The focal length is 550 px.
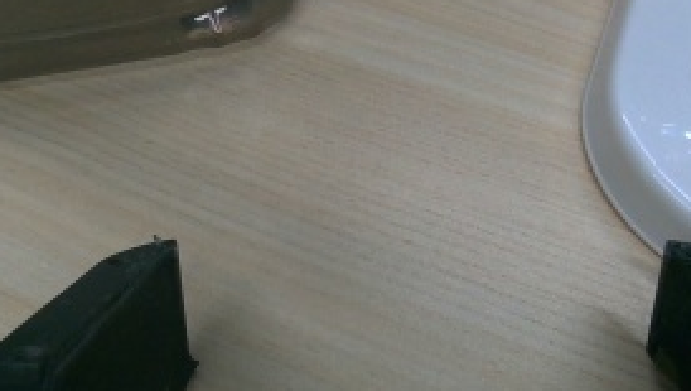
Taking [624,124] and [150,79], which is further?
[150,79]

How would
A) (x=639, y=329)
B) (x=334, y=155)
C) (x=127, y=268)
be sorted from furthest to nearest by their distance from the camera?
(x=334, y=155) → (x=639, y=329) → (x=127, y=268)

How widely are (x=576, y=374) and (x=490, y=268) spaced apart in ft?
0.08

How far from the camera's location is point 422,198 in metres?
0.12

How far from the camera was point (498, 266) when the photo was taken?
108 mm

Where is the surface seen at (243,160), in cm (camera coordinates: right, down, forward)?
(-2.3, -0.8, 12.4)

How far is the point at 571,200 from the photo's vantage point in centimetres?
11.5

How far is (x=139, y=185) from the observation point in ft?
0.40

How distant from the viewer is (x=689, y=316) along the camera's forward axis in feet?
0.25

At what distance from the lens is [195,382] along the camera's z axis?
0.325 ft

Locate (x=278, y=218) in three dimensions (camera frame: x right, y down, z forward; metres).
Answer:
(-0.014, 0.005, 0.116)

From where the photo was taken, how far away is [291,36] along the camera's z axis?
0.14 meters

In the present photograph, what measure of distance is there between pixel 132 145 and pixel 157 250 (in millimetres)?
54

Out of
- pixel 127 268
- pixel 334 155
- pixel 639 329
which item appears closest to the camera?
pixel 127 268

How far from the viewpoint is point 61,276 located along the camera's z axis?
11.2 centimetres

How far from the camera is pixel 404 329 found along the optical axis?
102 millimetres

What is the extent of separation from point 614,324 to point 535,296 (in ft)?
0.05

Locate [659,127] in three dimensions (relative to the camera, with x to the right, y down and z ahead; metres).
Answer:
(0.064, -0.014, 0.109)

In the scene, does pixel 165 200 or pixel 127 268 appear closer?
pixel 127 268

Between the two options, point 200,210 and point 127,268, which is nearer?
point 127,268

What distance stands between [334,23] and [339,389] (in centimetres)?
9.3
